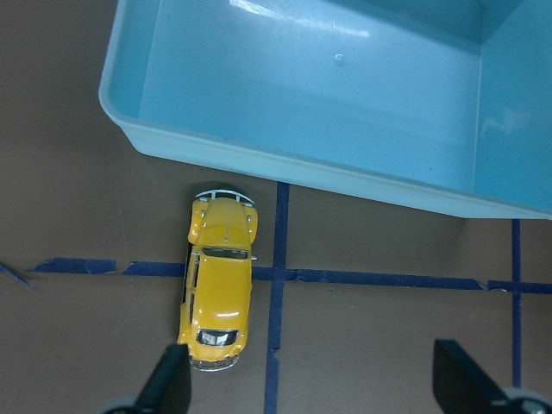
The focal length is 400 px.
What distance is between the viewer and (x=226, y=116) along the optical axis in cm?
30.9

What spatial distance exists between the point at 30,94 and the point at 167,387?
242mm

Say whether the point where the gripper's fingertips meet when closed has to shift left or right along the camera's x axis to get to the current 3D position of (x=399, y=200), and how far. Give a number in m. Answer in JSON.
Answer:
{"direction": "right", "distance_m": 0.084}

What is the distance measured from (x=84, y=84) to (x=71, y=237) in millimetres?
108

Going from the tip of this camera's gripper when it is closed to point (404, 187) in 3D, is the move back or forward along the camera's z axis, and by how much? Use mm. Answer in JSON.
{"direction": "forward", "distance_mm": 90}

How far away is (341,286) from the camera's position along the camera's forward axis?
0.328 metres

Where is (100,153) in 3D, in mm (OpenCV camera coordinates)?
(-127, -36, 280)

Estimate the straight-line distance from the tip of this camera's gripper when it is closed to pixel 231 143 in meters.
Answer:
0.109

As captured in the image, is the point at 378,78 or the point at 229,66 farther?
the point at 378,78

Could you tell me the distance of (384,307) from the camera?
339 mm

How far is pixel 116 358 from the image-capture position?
10.68 inches

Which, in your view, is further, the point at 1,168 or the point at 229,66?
the point at 229,66

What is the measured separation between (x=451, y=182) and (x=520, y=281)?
0.124 meters

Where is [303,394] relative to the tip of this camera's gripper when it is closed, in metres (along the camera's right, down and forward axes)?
(0.006, 0.088, 0.150)

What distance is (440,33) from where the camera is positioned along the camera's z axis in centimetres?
37.9

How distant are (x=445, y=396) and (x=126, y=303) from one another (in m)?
0.217

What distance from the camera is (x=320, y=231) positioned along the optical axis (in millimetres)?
327

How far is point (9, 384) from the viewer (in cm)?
25.0

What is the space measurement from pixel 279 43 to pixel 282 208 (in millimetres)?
135

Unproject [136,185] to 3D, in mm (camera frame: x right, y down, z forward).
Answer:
(-104, -14, 286)

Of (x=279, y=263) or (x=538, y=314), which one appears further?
(x=538, y=314)

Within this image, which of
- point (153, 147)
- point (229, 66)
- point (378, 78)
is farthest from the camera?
point (378, 78)

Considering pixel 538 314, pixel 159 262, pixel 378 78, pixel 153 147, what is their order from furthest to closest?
pixel 538 314
pixel 378 78
pixel 159 262
pixel 153 147

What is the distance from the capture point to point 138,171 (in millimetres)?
287

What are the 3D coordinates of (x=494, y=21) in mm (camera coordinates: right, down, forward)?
(207, -177, 384)

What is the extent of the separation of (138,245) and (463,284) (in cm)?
28.5

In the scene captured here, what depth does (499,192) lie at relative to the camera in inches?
13.51
